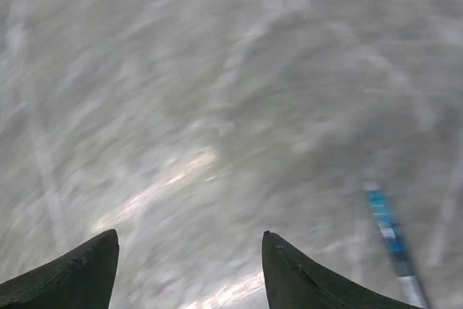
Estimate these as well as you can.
how far left-right is the blue pen relative to the hand
A) right: 0.123 metres
B) left: 0.123 metres
A) right: 0.123 metres
Determine the axial distance between the fingertips and the blue pen.
A) 0.043 metres
B) 0.067 metres
A) 0.043 metres
